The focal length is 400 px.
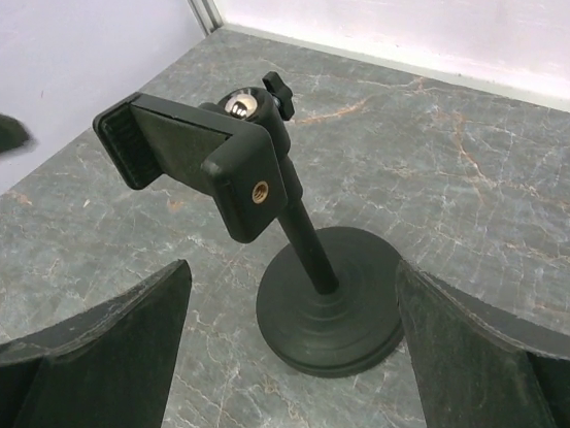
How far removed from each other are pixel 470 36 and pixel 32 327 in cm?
49.5

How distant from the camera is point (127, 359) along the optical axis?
0.10 metres

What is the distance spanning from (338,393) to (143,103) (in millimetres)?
203

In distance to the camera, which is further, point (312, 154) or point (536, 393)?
point (312, 154)

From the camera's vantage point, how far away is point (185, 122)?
137 millimetres

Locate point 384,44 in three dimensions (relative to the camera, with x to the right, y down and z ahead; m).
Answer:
(0.117, -0.197, 0.465)

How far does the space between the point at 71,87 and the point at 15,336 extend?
39.1cm

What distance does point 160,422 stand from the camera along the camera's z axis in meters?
0.12

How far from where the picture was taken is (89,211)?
0.45m

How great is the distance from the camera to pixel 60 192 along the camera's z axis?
0.50m

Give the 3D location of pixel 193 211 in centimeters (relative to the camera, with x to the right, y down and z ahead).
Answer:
(-8.9, -0.2, 39.7)

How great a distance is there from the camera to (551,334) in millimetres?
81

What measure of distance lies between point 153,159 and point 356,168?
22.9cm

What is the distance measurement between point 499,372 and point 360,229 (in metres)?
0.23

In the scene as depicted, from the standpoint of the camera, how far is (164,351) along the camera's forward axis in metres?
0.12

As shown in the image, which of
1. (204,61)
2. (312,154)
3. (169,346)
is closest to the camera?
(169,346)

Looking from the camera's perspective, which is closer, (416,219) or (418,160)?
(416,219)

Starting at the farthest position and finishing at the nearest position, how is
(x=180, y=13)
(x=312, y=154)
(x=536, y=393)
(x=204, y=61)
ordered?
(x=180, y=13) > (x=204, y=61) > (x=312, y=154) > (x=536, y=393)

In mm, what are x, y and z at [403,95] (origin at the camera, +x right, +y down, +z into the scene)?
(120, -120, 404)

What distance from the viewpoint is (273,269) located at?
30.5 centimetres

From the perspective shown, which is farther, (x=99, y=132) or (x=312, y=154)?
(x=312, y=154)

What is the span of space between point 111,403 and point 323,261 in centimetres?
17.0

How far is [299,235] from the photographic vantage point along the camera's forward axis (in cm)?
22.1
